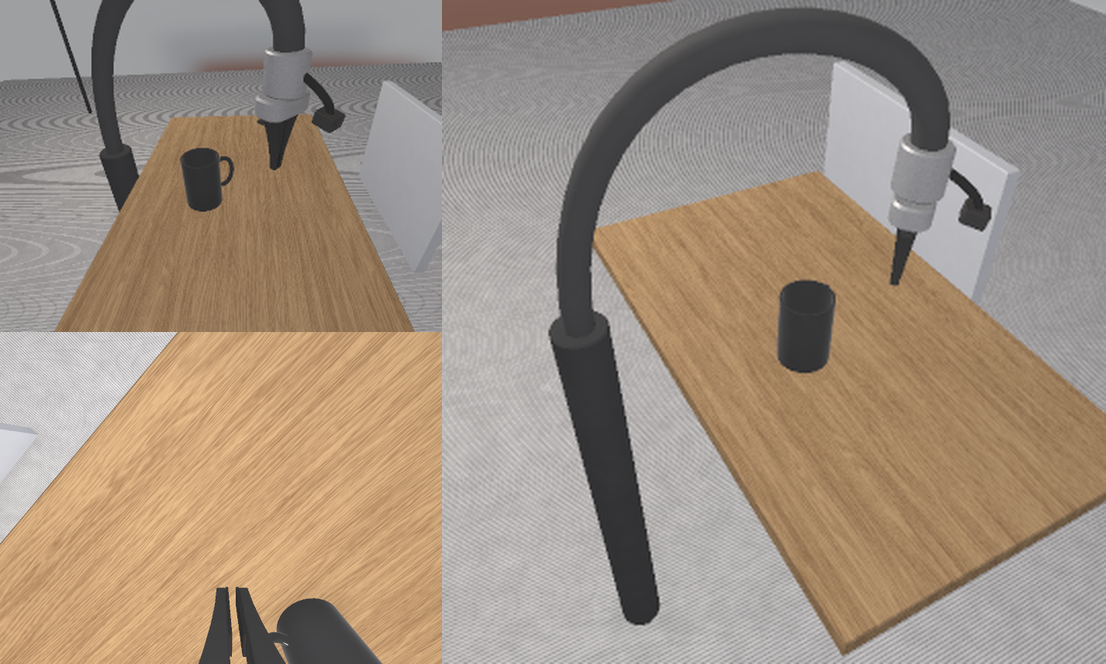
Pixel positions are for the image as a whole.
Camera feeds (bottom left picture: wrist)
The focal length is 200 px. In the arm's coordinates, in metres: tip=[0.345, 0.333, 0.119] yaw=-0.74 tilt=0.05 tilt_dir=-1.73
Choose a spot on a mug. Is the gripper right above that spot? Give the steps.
Mug: at (328, 650)
Spot straight below the gripper: (223, 541)
Gap right in the image ≈ 0.087 m
Gap up in the image ≈ -0.075 m
Image right, in the arm's axes = (cos(yaw), sin(yaw)) = (cos(-0.74), sin(-0.74)) = (0.738, -0.674)
Image up, in the arm's axes = (-sin(yaw), cos(yaw)) = (0.674, 0.738)
Move = gap right * image right + gap up * image up = 0.087 * (0.738, -0.674) + (-0.075) * (0.674, 0.738) = (0.014, -0.114) m
New position = tip + move = (0.345, 0.333) + (0.014, -0.114) = (0.359, 0.219) m
Distance to move = sqrt(0.014^2 + (-0.114)^2) = 0.115 m
Lined up (within 0.02 m)? 0.115 >= 0.02, so no
